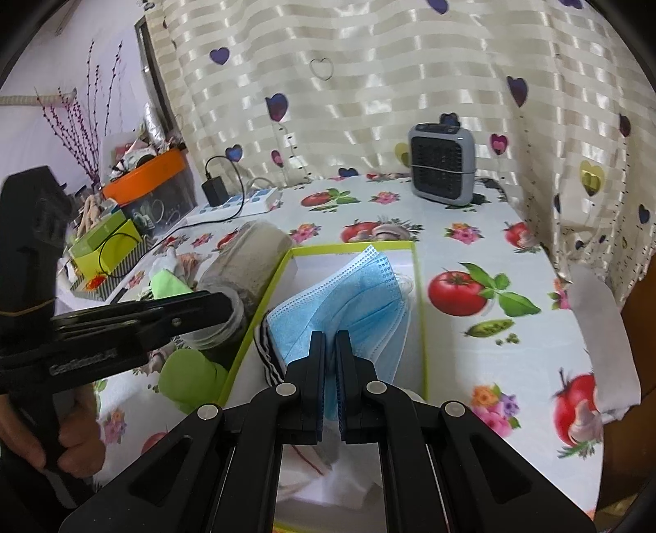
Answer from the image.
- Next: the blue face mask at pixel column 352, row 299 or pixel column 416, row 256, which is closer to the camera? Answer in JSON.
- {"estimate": "blue face mask at pixel column 352, row 299"}
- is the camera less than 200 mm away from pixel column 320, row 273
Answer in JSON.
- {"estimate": false}
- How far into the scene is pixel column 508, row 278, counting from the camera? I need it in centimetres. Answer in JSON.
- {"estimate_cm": 23.4}
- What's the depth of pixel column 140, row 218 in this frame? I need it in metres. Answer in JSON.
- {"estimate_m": 0.592}
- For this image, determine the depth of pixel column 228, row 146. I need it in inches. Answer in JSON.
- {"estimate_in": 21.6}
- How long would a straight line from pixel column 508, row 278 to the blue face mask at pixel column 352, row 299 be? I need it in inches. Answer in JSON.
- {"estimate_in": 8.6}
